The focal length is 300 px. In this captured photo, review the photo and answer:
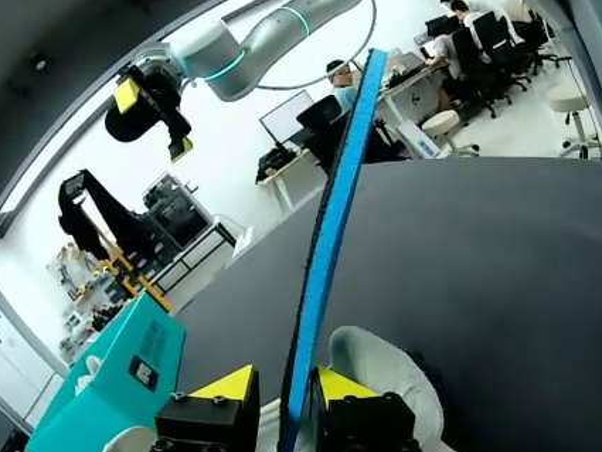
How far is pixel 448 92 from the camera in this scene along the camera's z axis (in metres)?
3.023

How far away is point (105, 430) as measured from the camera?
27.7cm

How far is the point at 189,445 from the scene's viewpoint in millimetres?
60

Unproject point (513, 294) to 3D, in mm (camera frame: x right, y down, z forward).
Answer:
(183, 53, 204)

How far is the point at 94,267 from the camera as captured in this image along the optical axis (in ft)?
8.994

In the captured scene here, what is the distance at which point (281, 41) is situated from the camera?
21.62 inches

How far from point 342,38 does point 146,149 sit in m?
2.572

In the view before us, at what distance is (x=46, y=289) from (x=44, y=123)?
1.947m

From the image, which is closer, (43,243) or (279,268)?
(279,268)

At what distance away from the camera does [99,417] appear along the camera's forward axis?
0.895 feet

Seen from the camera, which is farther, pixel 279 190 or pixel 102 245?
pixel 279 190

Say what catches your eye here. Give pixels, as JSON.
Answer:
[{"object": "insole", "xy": [325, 231]}]

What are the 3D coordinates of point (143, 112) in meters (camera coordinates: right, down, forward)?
(-0.214, -0.163, 0.354)

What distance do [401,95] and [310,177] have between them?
1388mm

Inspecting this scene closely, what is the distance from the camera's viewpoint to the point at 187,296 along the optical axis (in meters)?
3.050

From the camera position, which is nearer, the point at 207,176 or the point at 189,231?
the point at 189,231

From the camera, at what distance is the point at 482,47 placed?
2429 millimetres

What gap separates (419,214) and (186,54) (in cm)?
47.7
